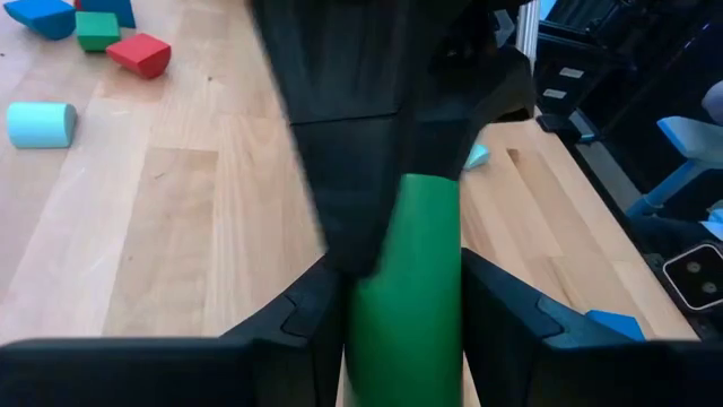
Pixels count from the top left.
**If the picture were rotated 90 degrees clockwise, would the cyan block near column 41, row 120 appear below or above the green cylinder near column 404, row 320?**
Above

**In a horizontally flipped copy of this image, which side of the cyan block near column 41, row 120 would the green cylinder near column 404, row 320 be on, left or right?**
Left

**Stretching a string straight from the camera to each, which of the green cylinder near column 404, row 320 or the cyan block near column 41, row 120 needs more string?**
The cyan block

